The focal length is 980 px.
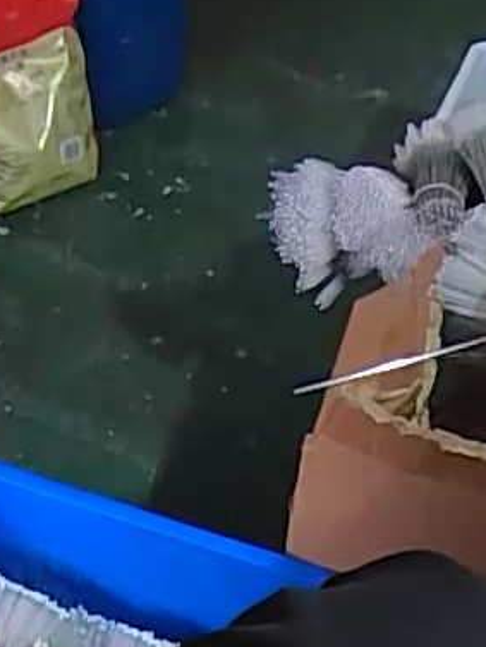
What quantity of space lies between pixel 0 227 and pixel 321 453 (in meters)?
0.976

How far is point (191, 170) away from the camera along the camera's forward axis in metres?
1.863

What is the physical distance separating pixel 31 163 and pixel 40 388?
0.390 meters

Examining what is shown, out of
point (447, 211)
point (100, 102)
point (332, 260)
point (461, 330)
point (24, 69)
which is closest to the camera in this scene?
point (461, 330)

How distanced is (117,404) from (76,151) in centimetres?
47.1

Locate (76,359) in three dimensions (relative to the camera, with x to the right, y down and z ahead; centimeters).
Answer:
(-24.7, 5.4, 145.4)

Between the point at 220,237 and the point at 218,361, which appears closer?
the point at 218,361

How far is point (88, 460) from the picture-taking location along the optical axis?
132.7cm

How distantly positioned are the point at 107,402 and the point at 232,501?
0.743ft

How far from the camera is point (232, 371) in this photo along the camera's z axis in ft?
4.733

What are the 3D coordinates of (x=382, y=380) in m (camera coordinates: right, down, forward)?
(0.120, 0.049, 0.845)

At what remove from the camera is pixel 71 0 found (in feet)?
5.075

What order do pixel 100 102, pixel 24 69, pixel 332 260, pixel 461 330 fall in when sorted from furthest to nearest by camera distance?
pixel 100 102
pixel 24 69
pixel 332 260
pixel 461 330

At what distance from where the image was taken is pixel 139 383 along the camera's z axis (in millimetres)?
1414

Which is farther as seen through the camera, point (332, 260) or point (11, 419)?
point (11, 419)

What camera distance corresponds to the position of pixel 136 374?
1.434 metres

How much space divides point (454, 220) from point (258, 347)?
48.6 cm

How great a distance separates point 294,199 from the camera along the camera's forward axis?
3.771 ft

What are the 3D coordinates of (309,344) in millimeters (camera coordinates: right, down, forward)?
(97, 30, 1423)

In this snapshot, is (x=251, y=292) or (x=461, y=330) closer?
(x=461, y=330)

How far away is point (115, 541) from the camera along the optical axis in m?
0.976

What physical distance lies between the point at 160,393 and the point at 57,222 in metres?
0.437

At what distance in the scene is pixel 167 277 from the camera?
63.70 inches
